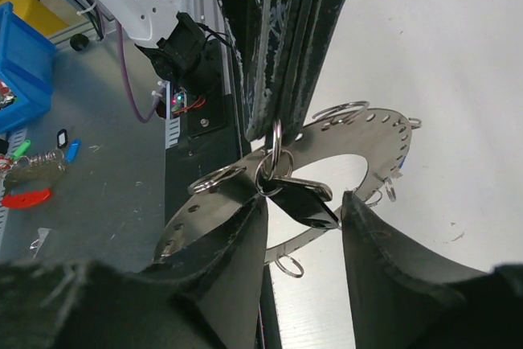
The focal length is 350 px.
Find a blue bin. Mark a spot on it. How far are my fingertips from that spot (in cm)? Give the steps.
Where the fingertips would meet: pixel (304, 200), depth ≈ 14.9 cm
Blue bin: pixel (24, 63), depth ≈ 69.5 cm
Ahead = object depth − fingertip depth = 69.5 − 14.9 = 54.6 cm
Right of the fingertips ≈ -57.2 cm
Down from the fingertips ≈ -21.2 cm
Total distance = √(ahead² + right² + down²) = √(54.6² + (-57.2)² + (-21.2)²) = 81.9 cm
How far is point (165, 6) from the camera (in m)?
0.48
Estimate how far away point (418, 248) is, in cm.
8.6
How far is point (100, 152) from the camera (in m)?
0.63
